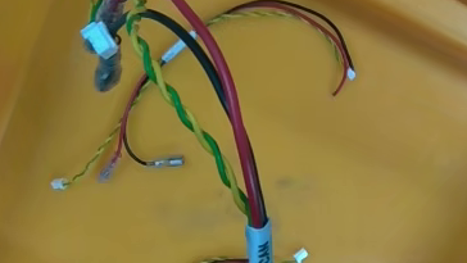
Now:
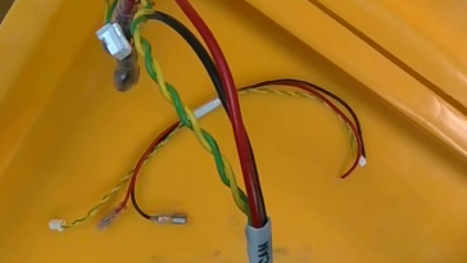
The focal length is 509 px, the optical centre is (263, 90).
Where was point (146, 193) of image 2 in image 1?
[140, 139]
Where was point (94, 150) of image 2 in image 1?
[81, 103]
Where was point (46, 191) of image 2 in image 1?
[44, 151]
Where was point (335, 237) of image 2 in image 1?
[338, 159]
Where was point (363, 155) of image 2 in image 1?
[351, 68]
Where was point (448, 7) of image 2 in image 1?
out of view
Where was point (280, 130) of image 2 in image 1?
[261, 53]
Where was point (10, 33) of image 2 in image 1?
out of view
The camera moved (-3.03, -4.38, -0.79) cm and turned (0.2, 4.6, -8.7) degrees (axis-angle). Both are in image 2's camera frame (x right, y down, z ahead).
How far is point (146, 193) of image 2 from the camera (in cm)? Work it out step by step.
In image 1: (140, 139)
Lens distortion: small
Corrected for the turn = (140, 139) rotated by (-0.2, -4.6, 8.7) degrees = (90, 119)
Parallax in y = 119 - 193 = -74 px
Pixels from centre = 119 - 90 = 29 px
Depth = (focal length * move down - pixels from centre * move ahead) / parallax = (509 * (-4.38) - 29 * (-0.79)) / (-74) = (-2229.42 - (-22.91)) / (-74) = -2206.51 / (-74) = 29.8 cm
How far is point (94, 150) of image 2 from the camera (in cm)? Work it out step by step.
In image 1: (81, 103)
Lens distortion: small
Corrected for the turn = (81, 103) rotated by (-0.2, -4.6, 8.7) degrees = (34, 73)
Parallax in y = 73 - 150 = -77 px
Pixels from centre = 73 - 90 = -17 px
Depth = (focal length * move down - pixels from centre * move ahead) / parallax = (509 * (-4.38) - (-17) * (-0.79)) / (-77) = (-2229.42 - 13.43) / (-77) = -2242.85 / (-77) = 29.1 cm
